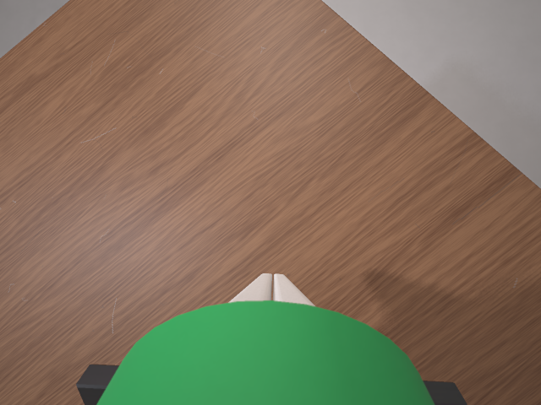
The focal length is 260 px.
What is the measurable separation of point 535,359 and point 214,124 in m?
0.232

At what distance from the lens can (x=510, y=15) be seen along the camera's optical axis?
3.330 ft

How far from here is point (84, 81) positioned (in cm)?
21.8

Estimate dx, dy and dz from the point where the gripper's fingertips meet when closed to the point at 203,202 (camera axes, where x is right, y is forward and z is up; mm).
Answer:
(-48, 66, 33)

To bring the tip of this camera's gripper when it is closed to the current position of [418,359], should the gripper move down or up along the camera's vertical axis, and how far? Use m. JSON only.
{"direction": "down", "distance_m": 0.053}

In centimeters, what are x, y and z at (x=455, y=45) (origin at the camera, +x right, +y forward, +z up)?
(74.3, 103.1, 63.4)

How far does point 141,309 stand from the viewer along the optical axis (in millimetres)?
172

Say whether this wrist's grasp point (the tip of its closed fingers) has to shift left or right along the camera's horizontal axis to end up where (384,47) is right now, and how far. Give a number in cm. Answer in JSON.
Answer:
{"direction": "right", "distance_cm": 47.9}

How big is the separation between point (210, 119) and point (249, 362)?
0.587 feet

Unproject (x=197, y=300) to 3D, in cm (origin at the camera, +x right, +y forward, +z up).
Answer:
(-4.8, 16.7, -6.4)

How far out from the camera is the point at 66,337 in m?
0.178

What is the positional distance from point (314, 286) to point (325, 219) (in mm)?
41

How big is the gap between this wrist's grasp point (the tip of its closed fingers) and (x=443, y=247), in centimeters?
10.5

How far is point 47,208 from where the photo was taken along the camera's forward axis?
200 mm

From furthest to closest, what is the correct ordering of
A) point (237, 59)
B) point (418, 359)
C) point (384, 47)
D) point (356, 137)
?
point (384, 47) > point (237, 59) > point (356, 137) > point (418, 359)

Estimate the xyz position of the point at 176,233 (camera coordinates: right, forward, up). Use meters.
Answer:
(-0.065, 0.178, -0.021)

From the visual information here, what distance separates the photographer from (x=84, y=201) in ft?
0.643

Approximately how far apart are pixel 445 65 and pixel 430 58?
61 millimetres

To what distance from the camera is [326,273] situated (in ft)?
0.512

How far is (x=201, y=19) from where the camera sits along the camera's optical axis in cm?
20.9

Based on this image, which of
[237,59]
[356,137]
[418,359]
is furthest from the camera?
[237,59]

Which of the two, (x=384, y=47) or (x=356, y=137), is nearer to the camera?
(x=356, y=137)

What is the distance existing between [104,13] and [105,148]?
0.131 meters

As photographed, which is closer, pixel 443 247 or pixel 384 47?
pixel 443 247

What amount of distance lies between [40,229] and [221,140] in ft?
0.516

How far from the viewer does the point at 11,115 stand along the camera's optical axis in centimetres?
22.6
